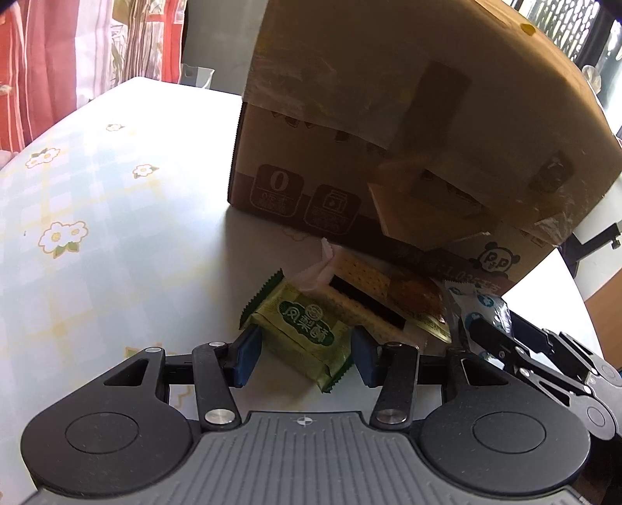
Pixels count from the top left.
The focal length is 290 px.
1. What distance separates point x=516, y=346 from the camera?
[A] 23.3 centimetres
[B] 15.4 centimetres
[B] 15.4 centimetres
2. Can you measure point x=131, y=210 to point x=414, y=102?
[A] 22.4 centimetres
[B] 46.9 centimetres
[A] 22.4 centimetres
3. From where this photo was taken, how far away is point x=414, y=102?
[A] 14.7 centimetres
[B] 32.0 centimetres
[A] 14.7 centimetres
4. Depth reading at point x=147, y=291?
[A] 17.2 centimetres
[B] 11.7 centimetres
[A] 17.2 centimetres
5. Give me the direct distance from point x=147, y=291 to point x=374, y=110.
[A] 9.5 centimetres
[B] 4.9 centimetres
[C] 36.1 centimetres
[D] 18.5 centimetres
[D] 18.5 centimetres
6. How far back from the lens is point x=436, y=63?
[A] 6.2 centimetres
[B] 12.5 centimetres
[B] 12.5 centimetres
